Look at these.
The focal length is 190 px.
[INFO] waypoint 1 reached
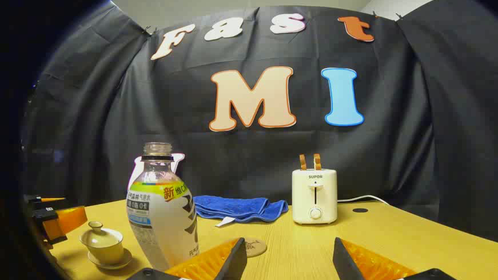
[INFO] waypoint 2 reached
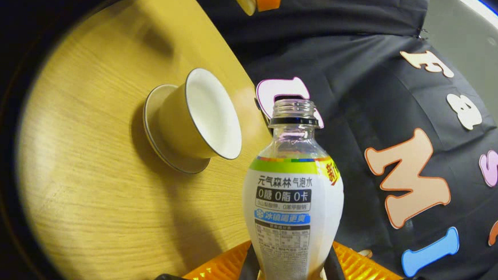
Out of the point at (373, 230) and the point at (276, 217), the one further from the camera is the point at (373, 230).
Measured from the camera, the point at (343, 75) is 80.9 cm away.
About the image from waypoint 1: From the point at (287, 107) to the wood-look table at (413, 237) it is 69.6 cm.
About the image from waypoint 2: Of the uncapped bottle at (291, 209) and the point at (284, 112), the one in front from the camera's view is the uncapped bottle at (291, 209).
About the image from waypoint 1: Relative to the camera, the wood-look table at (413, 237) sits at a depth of 21.4 cm.
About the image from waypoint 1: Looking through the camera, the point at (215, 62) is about 87.6 cm away.
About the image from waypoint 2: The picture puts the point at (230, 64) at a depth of 60.7 cm.
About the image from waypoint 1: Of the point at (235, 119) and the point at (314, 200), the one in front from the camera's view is the point at (314, 200).
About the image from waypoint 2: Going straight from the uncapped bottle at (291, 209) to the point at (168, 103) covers 14.0 cm.
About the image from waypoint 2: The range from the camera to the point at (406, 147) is 54.9 cm.
